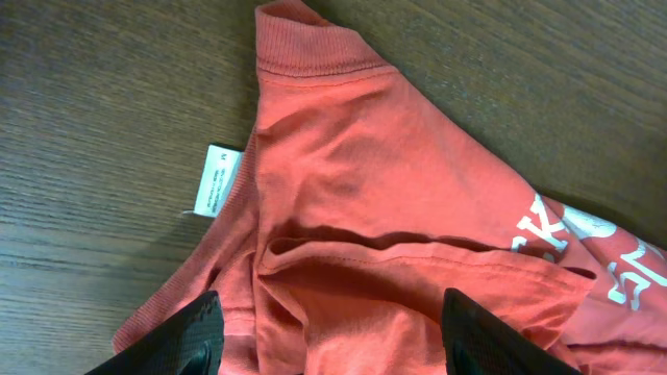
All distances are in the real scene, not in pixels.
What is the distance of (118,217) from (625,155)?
312 mm

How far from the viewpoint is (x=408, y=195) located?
0.169m

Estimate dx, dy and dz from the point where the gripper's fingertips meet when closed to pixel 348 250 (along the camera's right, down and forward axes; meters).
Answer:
(0.008, -0.003, 0.071)

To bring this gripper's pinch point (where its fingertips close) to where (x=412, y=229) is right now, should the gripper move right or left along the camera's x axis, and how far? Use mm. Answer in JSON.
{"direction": "right", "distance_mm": 42}

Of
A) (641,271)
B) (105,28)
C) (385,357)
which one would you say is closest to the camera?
(105,28)

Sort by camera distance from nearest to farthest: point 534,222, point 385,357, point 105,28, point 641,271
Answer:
point 105,28
point 385,357
point 534,222
point 641,271

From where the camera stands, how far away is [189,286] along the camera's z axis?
155 mm

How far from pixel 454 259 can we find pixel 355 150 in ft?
0.295

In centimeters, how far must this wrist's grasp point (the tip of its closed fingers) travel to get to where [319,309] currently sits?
6.1

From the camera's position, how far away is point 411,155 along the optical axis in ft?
0.532

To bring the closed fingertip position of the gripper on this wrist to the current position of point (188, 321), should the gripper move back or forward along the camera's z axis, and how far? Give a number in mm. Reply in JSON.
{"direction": "back", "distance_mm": 22}

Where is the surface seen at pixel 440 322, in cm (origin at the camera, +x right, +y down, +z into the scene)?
(6.1, 7.8, 19.5)

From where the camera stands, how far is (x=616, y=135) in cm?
22.5

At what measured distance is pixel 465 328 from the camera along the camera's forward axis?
0.079 meters

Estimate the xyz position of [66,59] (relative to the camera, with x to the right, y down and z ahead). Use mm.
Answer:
(-105, -50, 131)

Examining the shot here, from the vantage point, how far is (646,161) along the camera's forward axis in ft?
0.786

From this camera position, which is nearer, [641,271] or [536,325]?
[536,325]

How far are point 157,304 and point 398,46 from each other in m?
0.170

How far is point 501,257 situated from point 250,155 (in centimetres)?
15.2

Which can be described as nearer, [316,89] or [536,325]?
[316,89]

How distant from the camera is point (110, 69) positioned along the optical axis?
5.36 inches

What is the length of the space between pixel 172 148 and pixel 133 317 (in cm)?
8.2

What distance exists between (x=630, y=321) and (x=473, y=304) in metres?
0.274

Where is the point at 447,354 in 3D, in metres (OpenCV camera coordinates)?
(0.030, 0.045, 0.090)

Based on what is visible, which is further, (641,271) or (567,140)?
(641,271)

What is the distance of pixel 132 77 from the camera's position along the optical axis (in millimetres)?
139

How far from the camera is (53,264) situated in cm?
14.8
